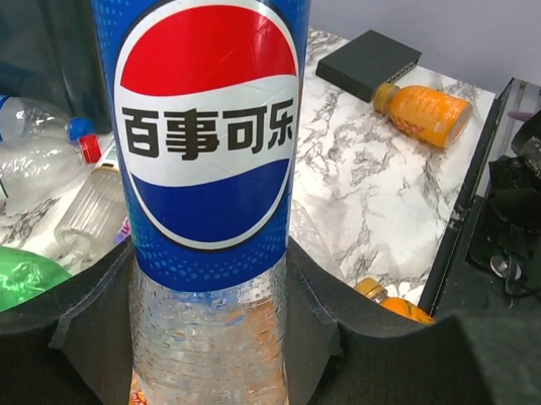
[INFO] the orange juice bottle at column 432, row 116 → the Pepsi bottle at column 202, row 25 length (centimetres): 51
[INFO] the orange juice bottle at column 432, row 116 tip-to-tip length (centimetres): 12
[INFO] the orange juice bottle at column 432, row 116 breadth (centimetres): 6
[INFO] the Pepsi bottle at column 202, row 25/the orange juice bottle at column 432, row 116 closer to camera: Pepsi bottle
